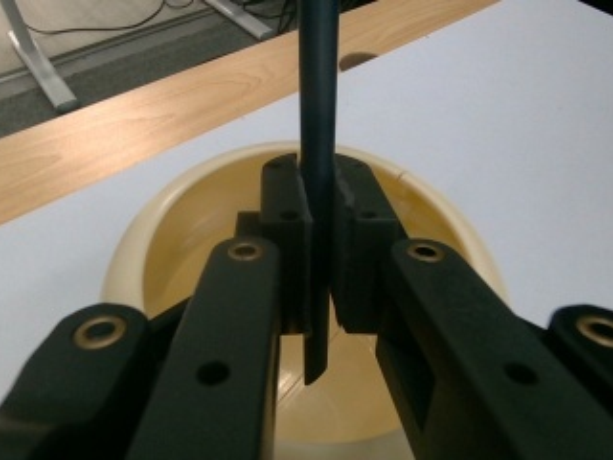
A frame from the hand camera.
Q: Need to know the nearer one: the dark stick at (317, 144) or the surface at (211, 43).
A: The dark stick at (317, 144).
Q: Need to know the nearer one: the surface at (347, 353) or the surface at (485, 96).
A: The surface at (347, 353).
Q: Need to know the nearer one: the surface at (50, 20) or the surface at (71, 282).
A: The surface at (71, 282).
